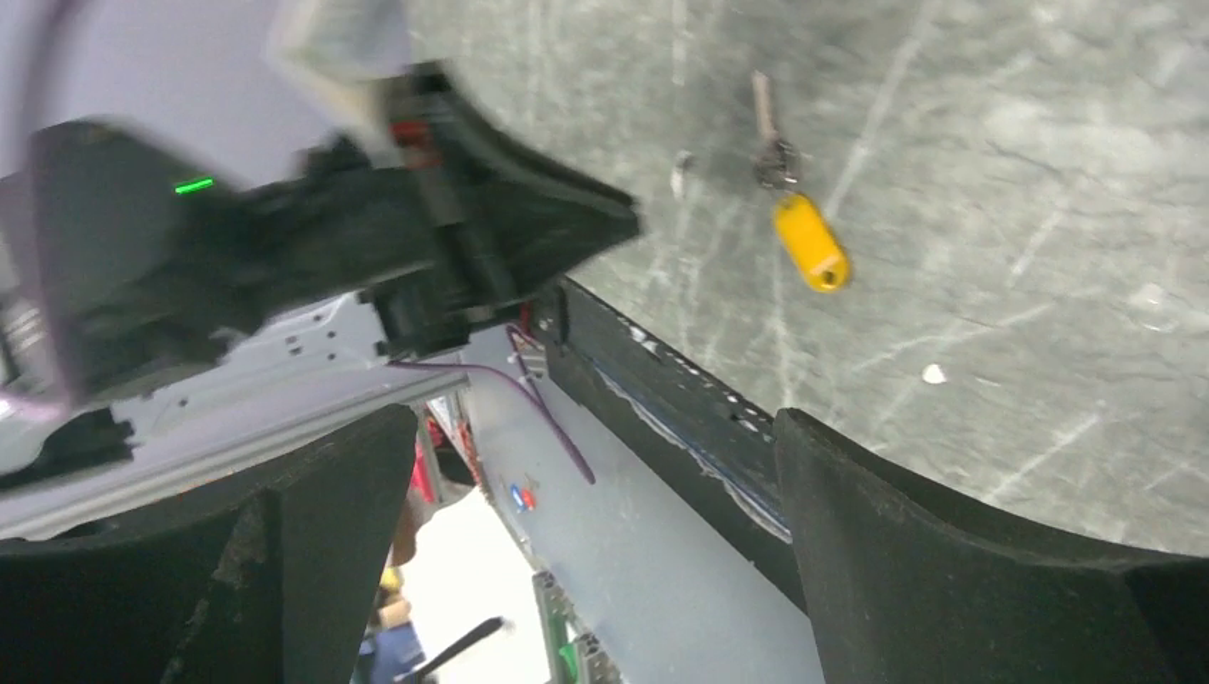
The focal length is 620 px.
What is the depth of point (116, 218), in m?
0.188
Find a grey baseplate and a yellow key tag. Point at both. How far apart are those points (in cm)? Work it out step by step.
Grey baseplate: at (690, 620), depth: about 52.7 cm
Yellow key tag: at (807, 241), depth: about 28.2 cm
Offset across the image: about 28.6 cm
Depth offset = 52.7 - 28.2 = 24.5 cm
Straight-line distance = sqrt(offset across the image^2 + depth offset^2) = sqrt(28.6^2 + 24.5^2) = 37.7 cm
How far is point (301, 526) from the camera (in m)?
0.096
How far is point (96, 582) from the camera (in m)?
0.058
